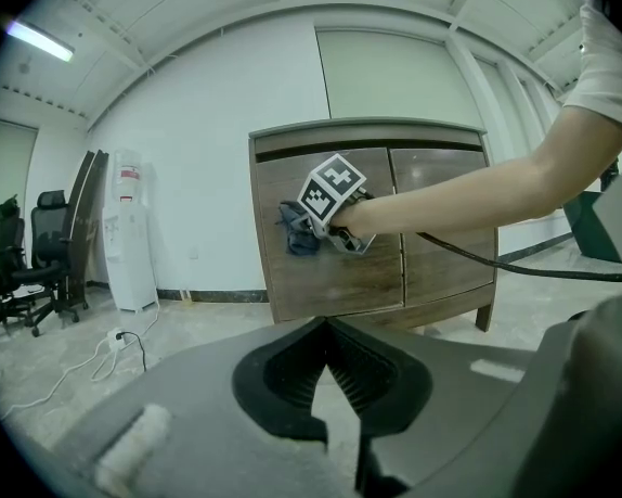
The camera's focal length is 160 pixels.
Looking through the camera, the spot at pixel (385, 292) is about 42.5 cm away.
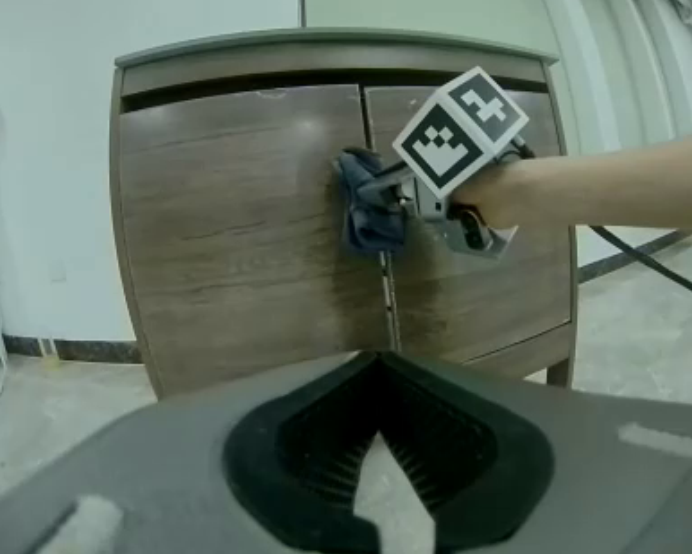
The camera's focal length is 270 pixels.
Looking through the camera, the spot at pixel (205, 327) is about 37.1 cm away.
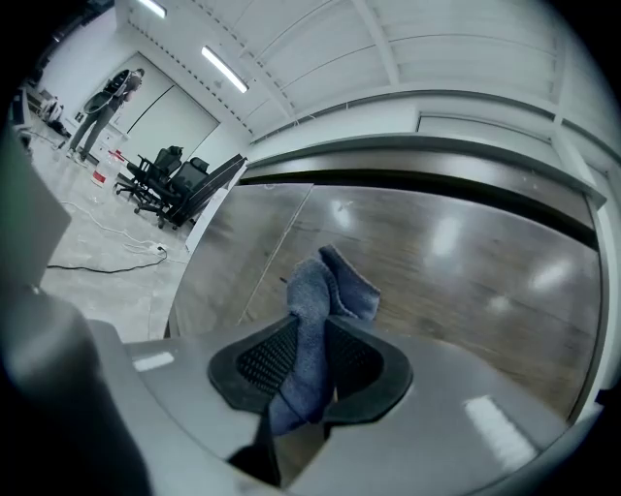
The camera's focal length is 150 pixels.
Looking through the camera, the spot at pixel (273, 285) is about 16.6 cm away.
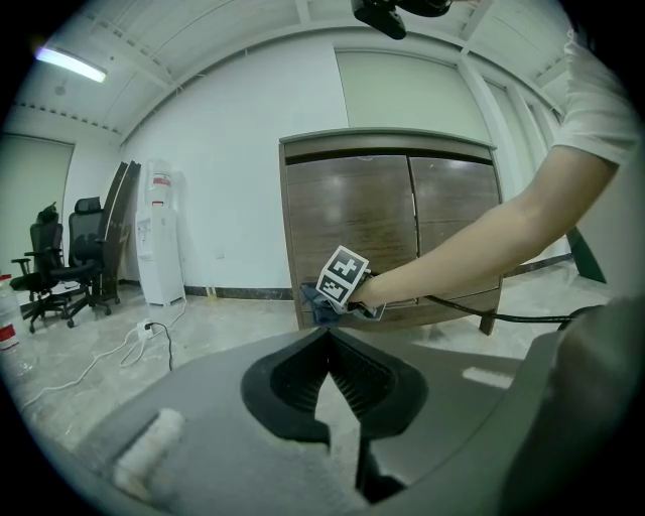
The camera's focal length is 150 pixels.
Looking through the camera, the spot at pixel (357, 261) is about 27.4 cm away.
